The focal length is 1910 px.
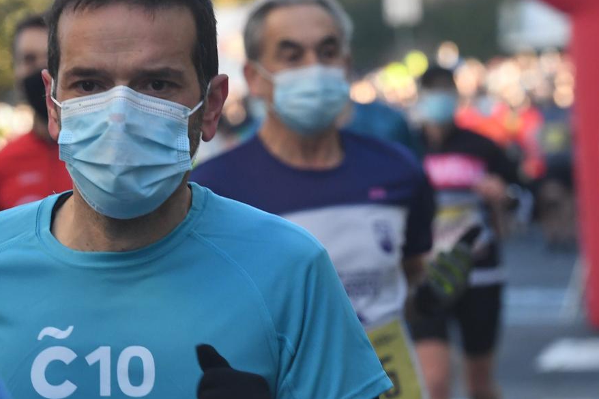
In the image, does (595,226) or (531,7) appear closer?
(595,226)

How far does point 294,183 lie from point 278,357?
87.7 inches

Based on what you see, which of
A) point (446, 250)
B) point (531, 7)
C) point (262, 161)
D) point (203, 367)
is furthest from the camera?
point (531, 7)

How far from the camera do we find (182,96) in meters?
2.87

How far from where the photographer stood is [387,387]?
283 cm

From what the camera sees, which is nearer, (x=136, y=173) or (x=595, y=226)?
(x=136, y=173)

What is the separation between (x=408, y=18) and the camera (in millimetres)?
32826

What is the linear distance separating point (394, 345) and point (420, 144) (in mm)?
4316

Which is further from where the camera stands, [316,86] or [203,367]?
[316,86]

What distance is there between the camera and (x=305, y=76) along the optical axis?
16.8ft

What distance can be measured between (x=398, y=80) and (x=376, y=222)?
3051 cm

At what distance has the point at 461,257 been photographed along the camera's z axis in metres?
5.89

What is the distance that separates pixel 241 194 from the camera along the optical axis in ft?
15.6

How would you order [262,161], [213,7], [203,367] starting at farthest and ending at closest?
1. [262,161]
2. [213,7]
3. [203,367]

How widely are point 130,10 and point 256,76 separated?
2486 mm

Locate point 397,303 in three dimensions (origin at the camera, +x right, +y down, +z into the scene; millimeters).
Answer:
(256, 272, 5024)

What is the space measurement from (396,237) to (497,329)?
13.2 feet

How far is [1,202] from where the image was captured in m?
6.88

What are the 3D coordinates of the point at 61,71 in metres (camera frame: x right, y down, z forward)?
(-0.36, -0.19, 2.87)

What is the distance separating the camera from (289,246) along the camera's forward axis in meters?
2.80

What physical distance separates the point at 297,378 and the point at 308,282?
14 centimetres

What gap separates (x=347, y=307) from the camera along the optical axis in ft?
9.21

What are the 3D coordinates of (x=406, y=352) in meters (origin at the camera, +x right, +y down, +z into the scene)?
(0.28, 0.40, 5.02)
